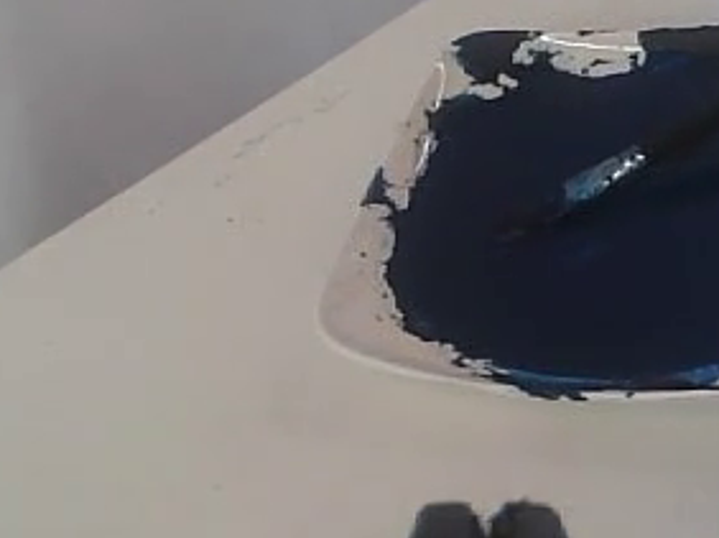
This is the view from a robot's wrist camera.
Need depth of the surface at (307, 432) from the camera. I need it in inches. I'd say 19.5 in.
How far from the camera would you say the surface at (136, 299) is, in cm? Approximately 58.8 cm.
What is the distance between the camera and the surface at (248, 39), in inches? It's about 28.8 in away.
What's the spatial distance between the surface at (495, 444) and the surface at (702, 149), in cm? About 17.6 cm.
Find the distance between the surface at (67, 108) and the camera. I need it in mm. The camera is 688 mm from the surface at (67, 108).
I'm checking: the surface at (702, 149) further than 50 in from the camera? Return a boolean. false
